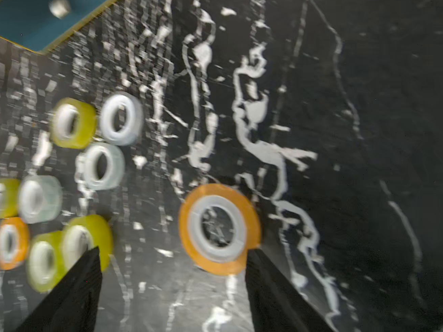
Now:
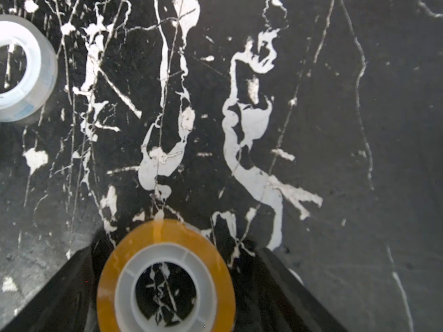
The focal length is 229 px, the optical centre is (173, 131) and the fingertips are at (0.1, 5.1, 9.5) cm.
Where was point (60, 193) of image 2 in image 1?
[153, 176]
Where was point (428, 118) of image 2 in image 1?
[413, 67]
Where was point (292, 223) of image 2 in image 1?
[293, 174]
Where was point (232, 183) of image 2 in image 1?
[246, 154]
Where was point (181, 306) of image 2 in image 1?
[225, 234]
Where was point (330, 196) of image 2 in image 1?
[322, 150]
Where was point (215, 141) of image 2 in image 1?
[230, 129]
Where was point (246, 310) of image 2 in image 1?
[267, 236]
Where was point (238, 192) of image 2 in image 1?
[250, 159]
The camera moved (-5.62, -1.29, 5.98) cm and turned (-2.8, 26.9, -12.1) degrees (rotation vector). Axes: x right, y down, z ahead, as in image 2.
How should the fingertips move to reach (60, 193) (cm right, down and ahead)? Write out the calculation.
In image 1: (153, 176)
Lens distortion: small
Corrected for the turn = (153, 176) rotated by (2.8, -26.9, 12.1) degrees = (22, 153)
Shift in y = 153 - 193 = -40 px
Pixels from centre = 153 - 131 = 22 px
Depth = (focal length * move down - pixels from centre * move ahead) / shift = (229 * (-1.29) - 22 * 5.98) / (-40) = (-295.41 - 131.56) / (-40) = -426.97 / (-40) = 10.7 cm
Right of the camera ≈ -5.3 cm
Down from the camera ≈ 2.7 cm
Offset = (right, down, depth) - fingertips = (-5.3, 2.7, 10.7) - (0.1, 5.1, 9.5) = (-5.4, -2.4, 1.2) cm
Would the fingertips close on that exact spot? no
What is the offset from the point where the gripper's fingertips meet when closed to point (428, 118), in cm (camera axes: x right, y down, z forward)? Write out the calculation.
In image 1: (413, 67)
Lens distortion: small
Corrected for the turn = (413, 67) rotated by (2.8, -26.9, 12.1) degrees = (261, 103)
Shift in x = 261 - 428 = -167 px
Pixels from centre = 261 - 173 = 88 px
Depth = (focal length * move right - pixels from centre * move ahead) / shift = (229 * (-5.62) - 88 * 5.98) / (-167) = (-1286.98 - 526.24) / (-167) = -1813.22 / (-167) = 10.9 cm
Right of the camera = (x - centre x) * depth / focal length = (428 - 173) * 10.9 / 229 = 12.1 cm
Down from the camera = (y - centre y) * depth / focal length = (118 - 131) * 10.9 / 229 = -0.6 cm
Offset = (right, down, depth) - fingertips = (12.1, -0.6, 10.9) - (0.1, 5.1, 9.5) = (12.0, -5.7, 1.4) cm
Would the fingertips close on that exact spot? no
